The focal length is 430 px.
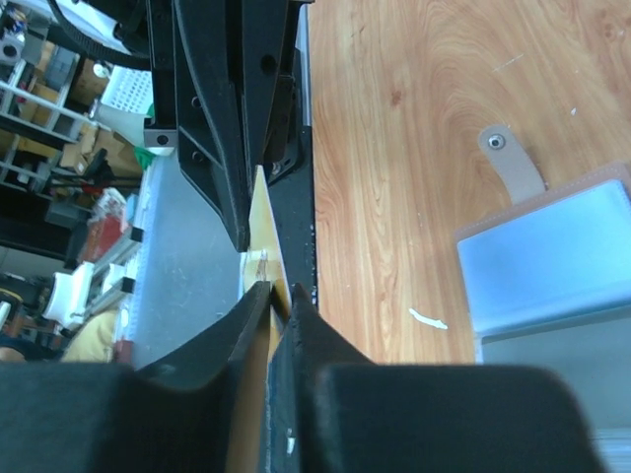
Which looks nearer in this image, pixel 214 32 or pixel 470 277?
pixel 214 32

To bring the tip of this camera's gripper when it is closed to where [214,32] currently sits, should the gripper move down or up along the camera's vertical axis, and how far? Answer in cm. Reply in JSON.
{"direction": "up", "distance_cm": 10.6}

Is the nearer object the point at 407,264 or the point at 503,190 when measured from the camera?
the point at 503,190

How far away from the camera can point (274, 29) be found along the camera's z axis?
0.608 ft

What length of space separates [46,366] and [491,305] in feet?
0.848

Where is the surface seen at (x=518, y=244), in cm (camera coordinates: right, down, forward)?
(11.9, 0.5, 25.4)

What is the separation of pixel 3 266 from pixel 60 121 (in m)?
1.545

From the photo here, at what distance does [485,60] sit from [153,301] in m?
0.599

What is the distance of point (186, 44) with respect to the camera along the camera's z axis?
17.8cm

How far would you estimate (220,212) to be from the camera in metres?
0.200

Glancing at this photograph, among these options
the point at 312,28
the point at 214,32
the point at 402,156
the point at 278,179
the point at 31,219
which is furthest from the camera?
the point at 31,219

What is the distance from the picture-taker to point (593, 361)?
8.05 inches

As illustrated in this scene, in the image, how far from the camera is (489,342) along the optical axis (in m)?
0.248

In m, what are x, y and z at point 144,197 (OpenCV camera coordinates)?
(-0.380, -0.087, 0.925)

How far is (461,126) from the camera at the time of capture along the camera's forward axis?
32.9cm

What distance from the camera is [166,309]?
0.647 metres

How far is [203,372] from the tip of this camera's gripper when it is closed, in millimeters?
80

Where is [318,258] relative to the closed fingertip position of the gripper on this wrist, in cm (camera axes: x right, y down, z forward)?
(1.6, 0.3, 26.0)

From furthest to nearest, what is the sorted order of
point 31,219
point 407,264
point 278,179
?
point 31,219
point 278,179
point 407,264

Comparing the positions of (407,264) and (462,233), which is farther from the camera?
(407,264)

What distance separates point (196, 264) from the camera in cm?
61.0

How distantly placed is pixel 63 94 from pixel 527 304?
4656 mm

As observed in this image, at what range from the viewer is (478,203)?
298mm

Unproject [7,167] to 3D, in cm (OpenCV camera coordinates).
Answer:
(-325.0, -73.4, 428.8)

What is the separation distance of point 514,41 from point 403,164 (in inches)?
4.67

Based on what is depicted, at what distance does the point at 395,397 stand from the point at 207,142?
0.621 feet

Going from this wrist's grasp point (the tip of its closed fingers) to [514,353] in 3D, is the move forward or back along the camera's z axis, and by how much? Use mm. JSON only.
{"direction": "forward", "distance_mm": 85}
